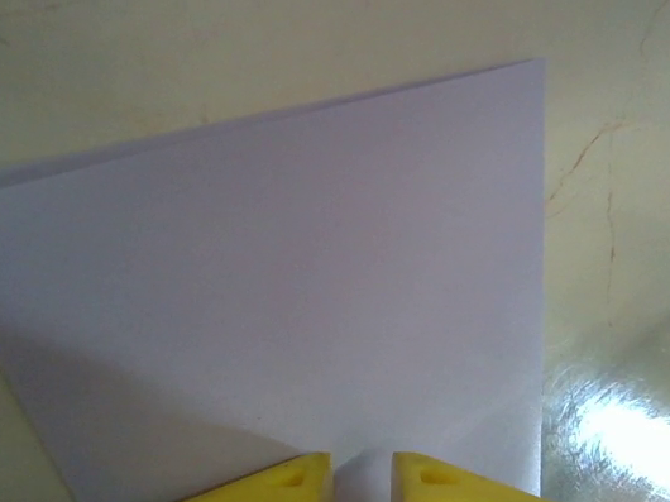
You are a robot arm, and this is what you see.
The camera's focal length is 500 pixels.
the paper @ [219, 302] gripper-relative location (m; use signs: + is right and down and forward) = -0.021, -0.039, -0.005
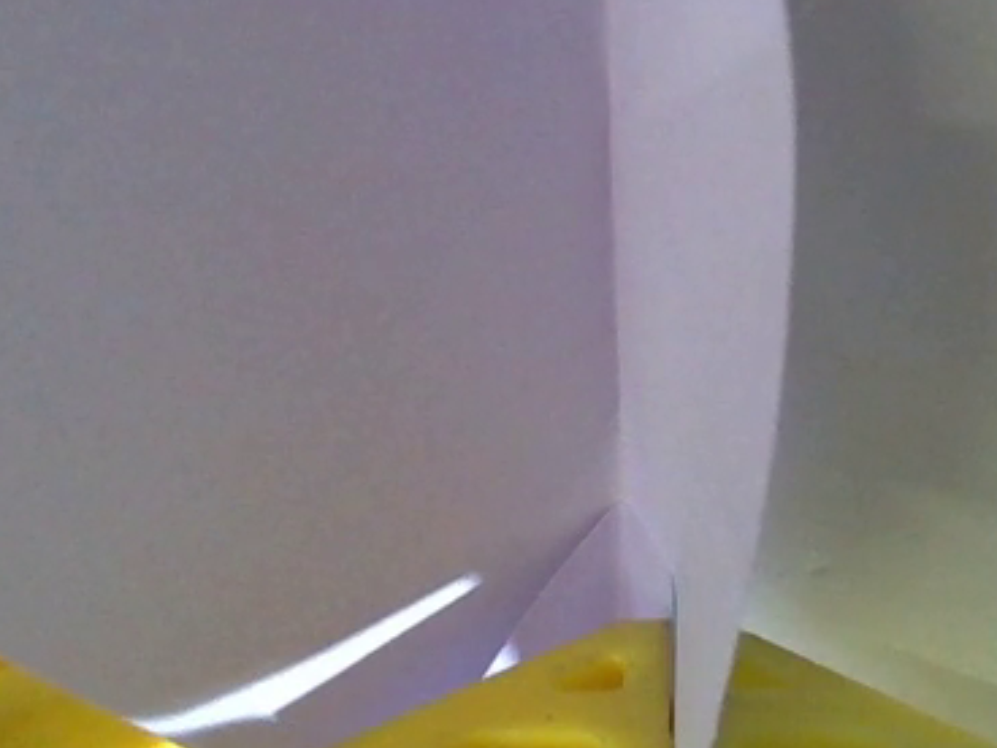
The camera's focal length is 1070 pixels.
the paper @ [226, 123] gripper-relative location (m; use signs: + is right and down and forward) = -0.033, -0.048, +0.006
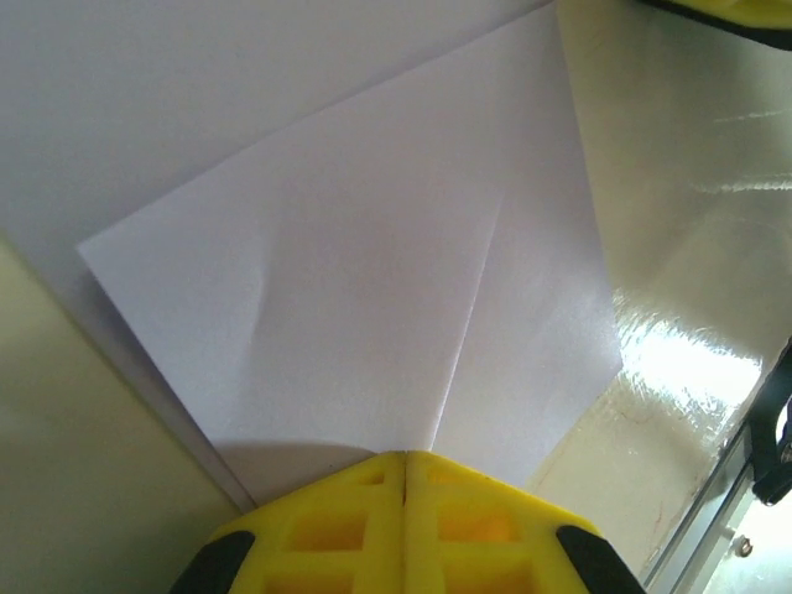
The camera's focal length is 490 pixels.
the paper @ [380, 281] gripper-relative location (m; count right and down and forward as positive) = -0.004, -0.038, +0.007
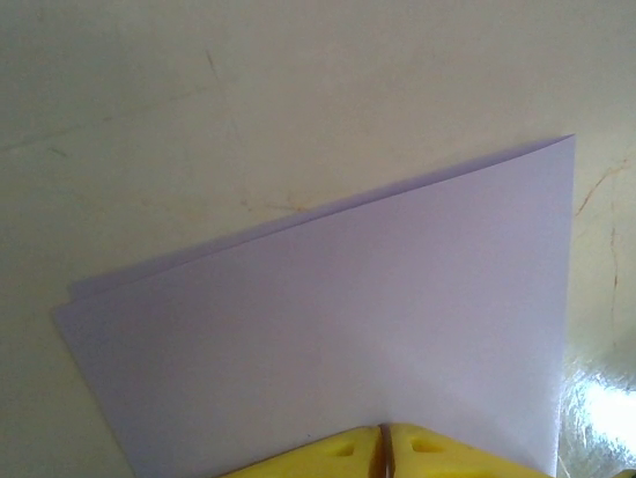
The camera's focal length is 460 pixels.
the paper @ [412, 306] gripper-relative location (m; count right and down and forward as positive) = +0.006, -0.029, +0.008
